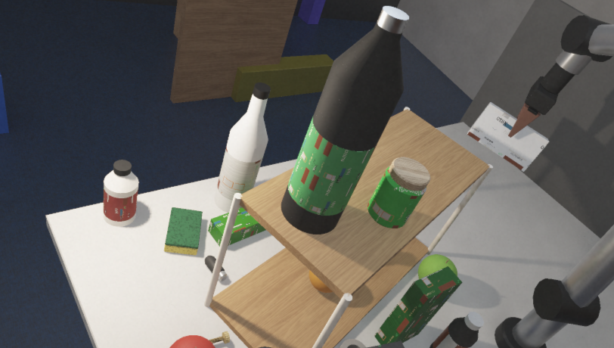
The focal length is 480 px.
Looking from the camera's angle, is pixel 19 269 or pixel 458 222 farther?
pixel 19 269

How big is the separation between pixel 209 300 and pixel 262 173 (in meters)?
0.394

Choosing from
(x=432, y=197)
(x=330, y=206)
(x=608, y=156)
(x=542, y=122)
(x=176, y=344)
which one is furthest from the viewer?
(x=542, y=122)

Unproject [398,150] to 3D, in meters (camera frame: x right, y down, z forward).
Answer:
(0.170, -0.045, 0.888)

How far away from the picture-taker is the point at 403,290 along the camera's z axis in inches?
39.84

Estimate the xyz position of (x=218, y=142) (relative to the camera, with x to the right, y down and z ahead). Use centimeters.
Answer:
(-45.3, -16.1, 244.9)

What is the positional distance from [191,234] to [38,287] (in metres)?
1.009

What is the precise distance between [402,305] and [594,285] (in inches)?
13.09

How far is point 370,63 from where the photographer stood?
20.11 inches

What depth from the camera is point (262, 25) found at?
100.53 inches

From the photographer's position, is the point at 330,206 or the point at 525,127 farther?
the point at 525,127

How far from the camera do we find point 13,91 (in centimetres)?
228.2

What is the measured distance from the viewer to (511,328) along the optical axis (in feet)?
3.195

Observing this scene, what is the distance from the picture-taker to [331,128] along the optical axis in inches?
21.91

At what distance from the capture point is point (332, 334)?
86.7 centimetres

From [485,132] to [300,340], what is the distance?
2.259 ft

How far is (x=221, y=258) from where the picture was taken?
759 millimetres
